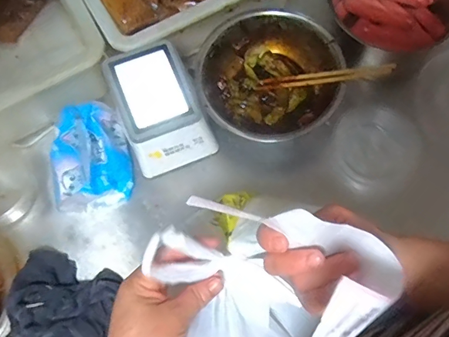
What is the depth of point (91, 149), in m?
0.51
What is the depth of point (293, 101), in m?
0.52
